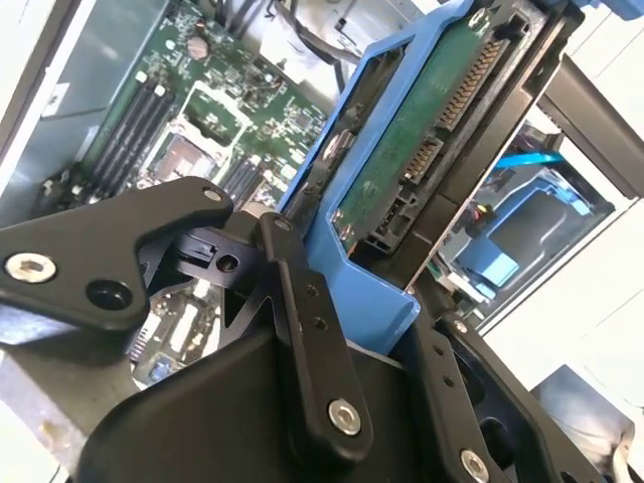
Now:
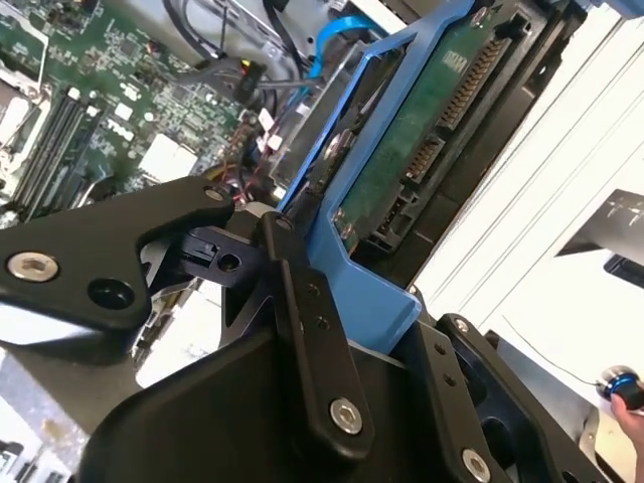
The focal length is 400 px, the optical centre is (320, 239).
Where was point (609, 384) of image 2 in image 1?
out of view
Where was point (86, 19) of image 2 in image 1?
[269, 94]
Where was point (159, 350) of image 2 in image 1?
hidden
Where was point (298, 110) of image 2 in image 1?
hidden
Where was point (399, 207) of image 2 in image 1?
moved
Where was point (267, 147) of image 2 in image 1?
hidden
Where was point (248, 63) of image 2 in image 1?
hidden
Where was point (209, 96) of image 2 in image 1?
hidden
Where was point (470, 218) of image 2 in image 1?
[567, 271]
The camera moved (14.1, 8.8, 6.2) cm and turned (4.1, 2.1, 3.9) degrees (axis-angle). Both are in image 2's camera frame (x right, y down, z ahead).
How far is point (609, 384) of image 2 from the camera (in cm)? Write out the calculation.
Same point in image 1: out of view, so can't triangulate
Depth: about 78.3 cm
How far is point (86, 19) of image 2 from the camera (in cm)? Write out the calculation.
Same point in image 1: (269, 94)
Lens distortion: small
Corrected for the turn = (269, 94) rotated by (-4.1, -2.1, -3.9) degrees = (247, 129)
Parallax in x = 247 - 86 = 161 px
Pixels from centre = 247 - 320 = -73 px
Depth = (focal length * move right - pixels from centre * move ahead) / parallax = (400 * 14.1 - (-73) * 6.2) / 161 = (5640 - (-452.6)) / 161 = 6092.6 / 161 = 37.8 cm
